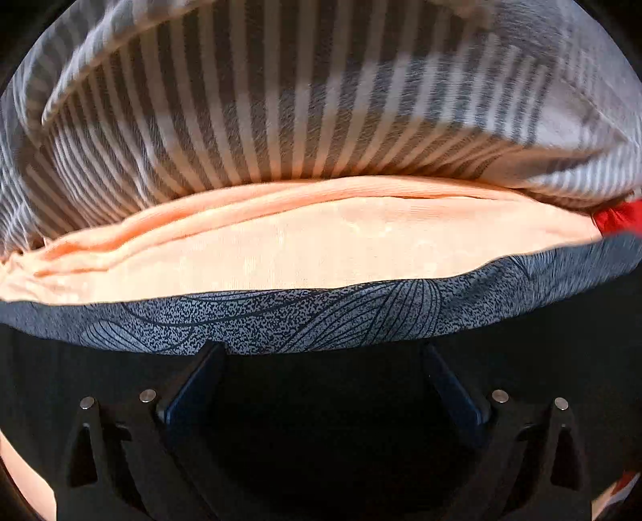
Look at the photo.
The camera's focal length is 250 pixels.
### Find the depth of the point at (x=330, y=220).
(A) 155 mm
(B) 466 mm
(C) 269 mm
(A) 155 mm

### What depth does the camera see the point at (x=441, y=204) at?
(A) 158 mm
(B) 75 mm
(A) 158 mm

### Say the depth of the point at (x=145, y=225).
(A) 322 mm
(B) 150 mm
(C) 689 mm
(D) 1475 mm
(B) 150 mm

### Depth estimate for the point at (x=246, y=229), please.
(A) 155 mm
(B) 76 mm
(A) 155 mm

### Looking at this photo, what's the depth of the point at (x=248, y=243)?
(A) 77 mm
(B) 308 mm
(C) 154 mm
(C) 154 mm

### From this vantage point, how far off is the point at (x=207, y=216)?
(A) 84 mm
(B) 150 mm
(B) 150 mm

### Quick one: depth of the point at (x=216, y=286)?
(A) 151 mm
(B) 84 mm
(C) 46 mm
(A) 151 mm

